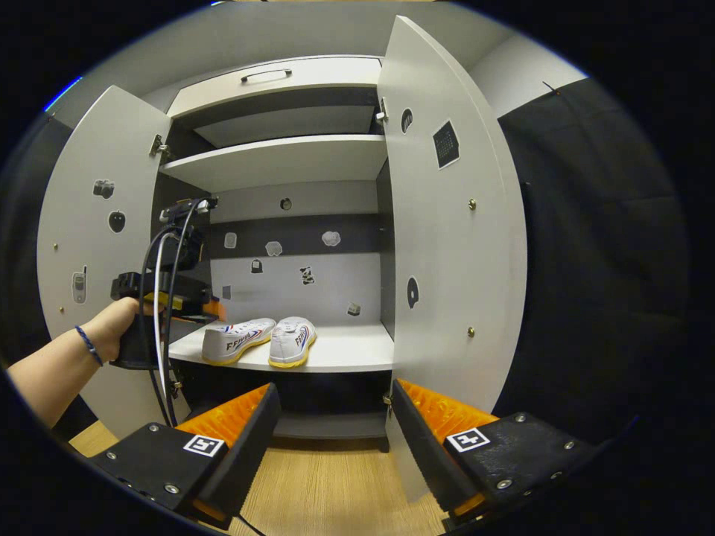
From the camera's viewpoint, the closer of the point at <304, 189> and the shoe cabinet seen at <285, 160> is the shoe cabinet seen at <285, 160>.
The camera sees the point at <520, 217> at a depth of 11 cm.
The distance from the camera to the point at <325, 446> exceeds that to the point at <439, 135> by 26 cm.
